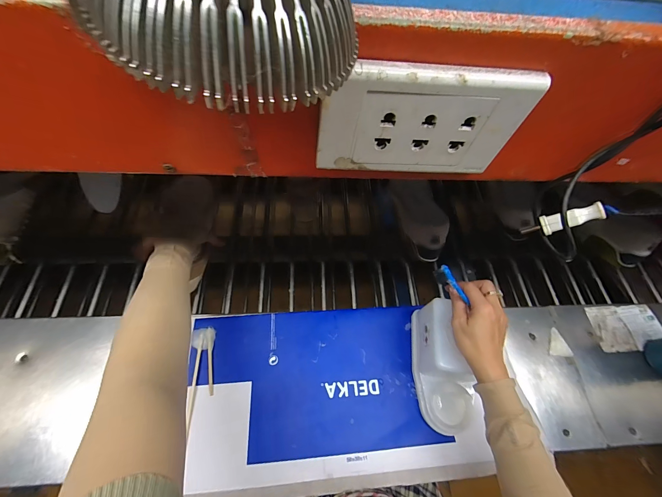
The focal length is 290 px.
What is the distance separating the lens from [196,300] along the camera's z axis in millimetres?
583

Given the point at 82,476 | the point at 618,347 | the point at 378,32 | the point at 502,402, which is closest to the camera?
the point at 378,32

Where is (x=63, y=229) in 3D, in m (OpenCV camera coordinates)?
(-0.687, -0.048, 0.733)

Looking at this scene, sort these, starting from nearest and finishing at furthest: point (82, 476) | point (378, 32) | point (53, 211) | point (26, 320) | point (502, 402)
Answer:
1. point (378, 32)
2. point (82, 476)
3. point (502, 402)
4. point (26, 320)
5. point (53, 211)

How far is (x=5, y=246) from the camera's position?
0.604 metres

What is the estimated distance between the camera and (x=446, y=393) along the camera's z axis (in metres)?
0.457

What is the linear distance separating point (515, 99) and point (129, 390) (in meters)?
0.363

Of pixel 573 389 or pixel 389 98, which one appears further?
pixel 573 389

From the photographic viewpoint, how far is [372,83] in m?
0.140

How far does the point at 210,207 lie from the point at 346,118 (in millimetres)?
535

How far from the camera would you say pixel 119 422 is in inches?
9.33

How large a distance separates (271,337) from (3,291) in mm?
581

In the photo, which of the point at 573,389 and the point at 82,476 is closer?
the point at 82,476

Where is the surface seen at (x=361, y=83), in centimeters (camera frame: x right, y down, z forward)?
(1.5, -8.1, 14.0)

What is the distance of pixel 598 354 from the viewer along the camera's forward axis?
546 millimetres

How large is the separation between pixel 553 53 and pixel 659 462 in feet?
6.271

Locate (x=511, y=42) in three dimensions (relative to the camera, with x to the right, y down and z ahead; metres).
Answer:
(0.086, -0.098, 0.135)

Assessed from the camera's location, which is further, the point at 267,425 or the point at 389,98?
the point at 267,425

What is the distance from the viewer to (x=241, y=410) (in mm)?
449

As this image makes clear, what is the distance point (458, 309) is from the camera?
41.5 centimetres

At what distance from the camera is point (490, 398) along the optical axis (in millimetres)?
366

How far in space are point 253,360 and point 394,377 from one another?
0.244m
